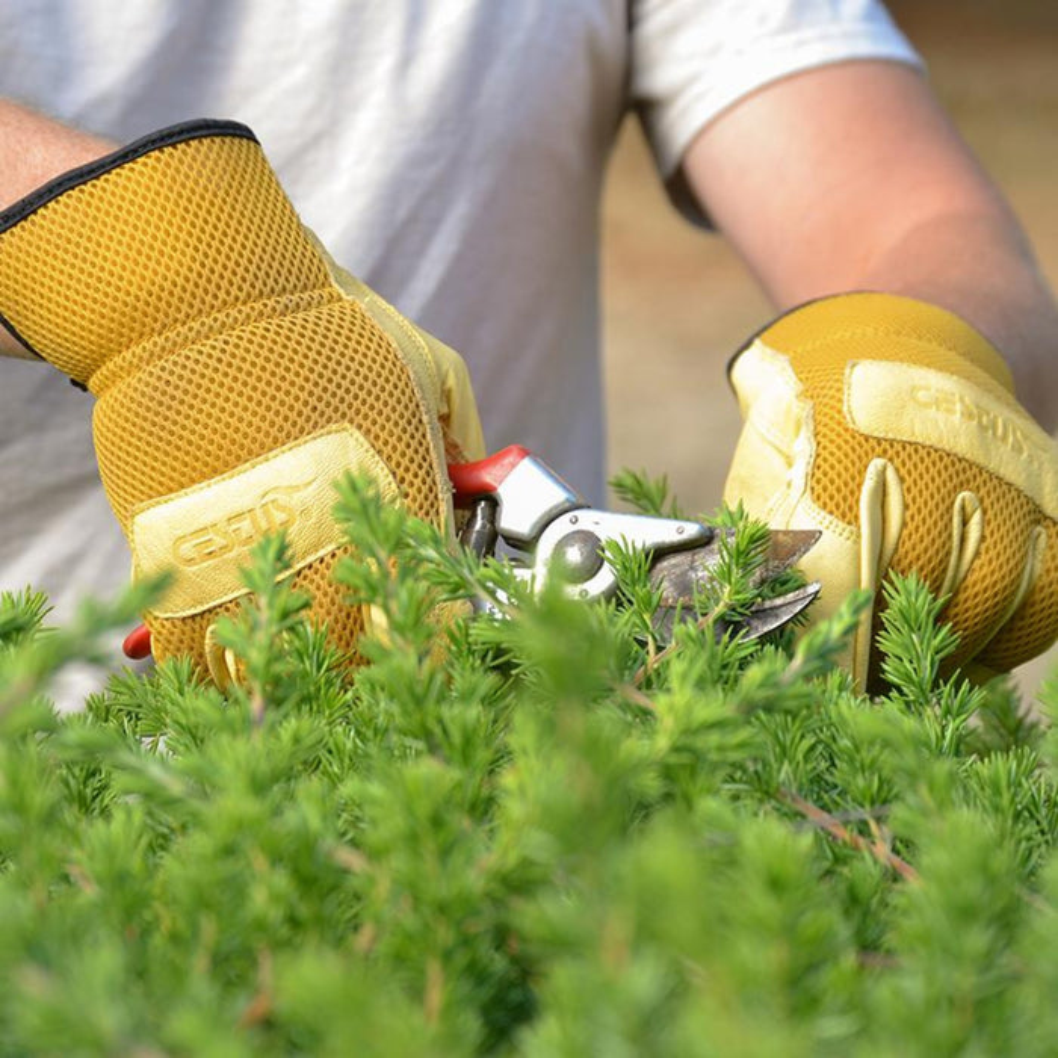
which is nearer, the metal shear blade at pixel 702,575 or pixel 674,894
Pixel 674,894
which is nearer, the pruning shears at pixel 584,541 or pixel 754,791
Pixel 754,791
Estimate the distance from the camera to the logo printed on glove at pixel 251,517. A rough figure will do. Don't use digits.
Twenty-six inches
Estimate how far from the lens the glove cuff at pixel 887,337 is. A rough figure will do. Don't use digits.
Thirty inches
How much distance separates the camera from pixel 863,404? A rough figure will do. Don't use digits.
Twenty-eight inches
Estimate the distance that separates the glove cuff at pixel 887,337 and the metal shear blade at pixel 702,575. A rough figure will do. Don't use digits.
Six inches
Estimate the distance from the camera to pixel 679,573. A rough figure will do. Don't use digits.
Twenty-six inches
